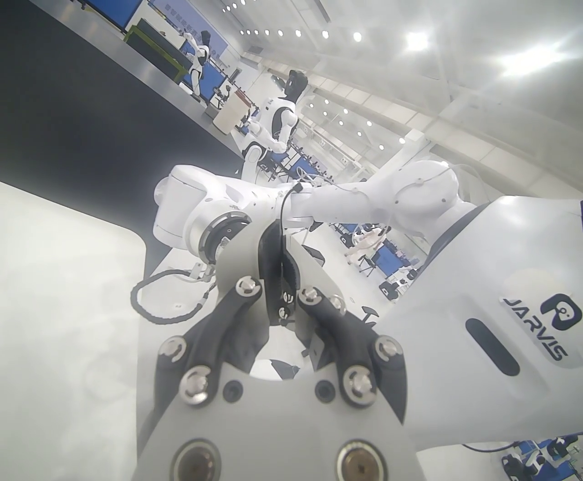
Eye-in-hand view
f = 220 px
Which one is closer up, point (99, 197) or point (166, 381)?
point (166, 381)

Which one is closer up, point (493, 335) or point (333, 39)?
point (493, 335)

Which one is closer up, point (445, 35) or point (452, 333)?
point (452, 333)

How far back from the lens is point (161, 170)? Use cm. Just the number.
70.7

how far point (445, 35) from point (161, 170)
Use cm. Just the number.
596.5

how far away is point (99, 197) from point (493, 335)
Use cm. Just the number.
99.0

